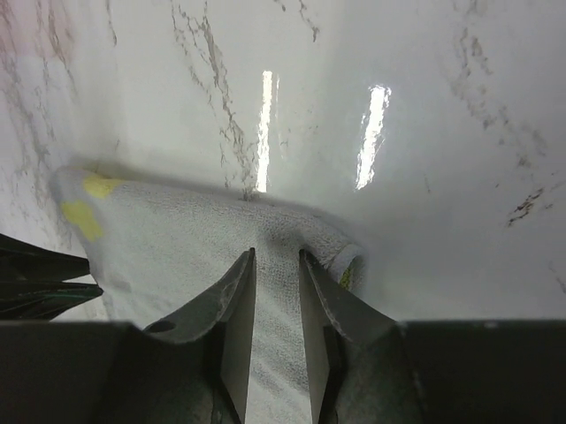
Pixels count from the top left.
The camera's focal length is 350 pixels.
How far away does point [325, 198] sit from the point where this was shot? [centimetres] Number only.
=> 13.7
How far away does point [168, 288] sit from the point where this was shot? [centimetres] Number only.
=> 22.9
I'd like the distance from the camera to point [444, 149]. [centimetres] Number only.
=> 10.5
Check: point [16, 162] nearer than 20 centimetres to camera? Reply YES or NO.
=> NO
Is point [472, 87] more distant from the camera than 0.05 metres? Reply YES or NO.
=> YES
